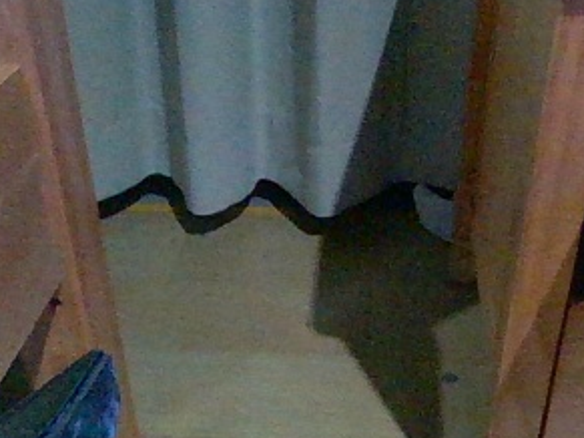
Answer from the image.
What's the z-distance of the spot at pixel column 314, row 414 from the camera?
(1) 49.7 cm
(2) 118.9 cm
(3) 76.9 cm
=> (3) 76.9 cm
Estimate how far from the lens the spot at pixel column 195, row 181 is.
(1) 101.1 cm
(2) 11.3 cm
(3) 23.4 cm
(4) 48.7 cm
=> (1) 101.1 cm
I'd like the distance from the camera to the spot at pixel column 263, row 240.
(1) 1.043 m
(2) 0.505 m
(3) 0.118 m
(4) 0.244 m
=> (1) 1.043 m
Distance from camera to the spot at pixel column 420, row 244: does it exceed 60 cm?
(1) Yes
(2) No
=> (1) Yes
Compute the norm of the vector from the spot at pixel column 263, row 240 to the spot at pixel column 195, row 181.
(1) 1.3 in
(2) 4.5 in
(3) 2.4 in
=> (2) 4.5 in
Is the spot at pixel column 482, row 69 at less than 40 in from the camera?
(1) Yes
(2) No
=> (1) Yes
